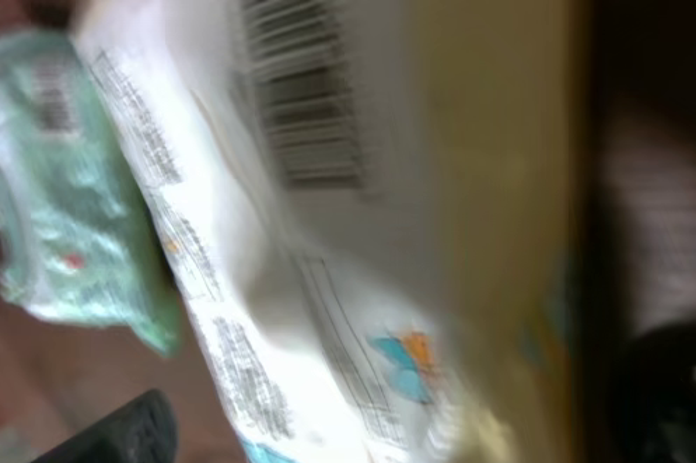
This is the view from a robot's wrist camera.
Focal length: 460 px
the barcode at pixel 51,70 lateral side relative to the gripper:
left
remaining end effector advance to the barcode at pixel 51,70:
85 mm
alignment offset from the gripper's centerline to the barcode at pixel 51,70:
left 110 mm, up 63 mm
